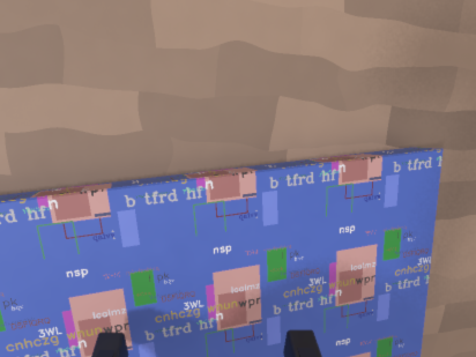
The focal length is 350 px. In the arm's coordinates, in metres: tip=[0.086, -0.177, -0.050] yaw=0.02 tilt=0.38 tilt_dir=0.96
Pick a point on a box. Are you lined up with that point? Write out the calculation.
Box: at (173, 294)
Going straight down, the gripper lands at: (194, 315)
Gap right in the picture ≈ -0.010 m
Gap up in the picture ≈ 0.013 m
Picture right, in the arm's axes = (cos(yaw), sin(yaw)) = (cos(0.02), sin(0.02)) = (1.000, 0.020)
Picture up, in the arm's axes = (-sin(yaw), cos(yaw)) = (-0.020, 1.000)
Move = gap right * picture right + gap up * picture up = -0.010 * (1.000, 0.020) + 0.013 * (-0.020, 1.000) = (-0.010, 0.013) m
Goal = tip + move = (0.086, -0.177) + (-0.010, 0.013) = (0.076, -0.164) m
Distance to move = sqrt((-0.010)^2 + 0.013^2) = 0.016 m
Lined up (within 0.02 m)? 0.016 < 0.02, so yes
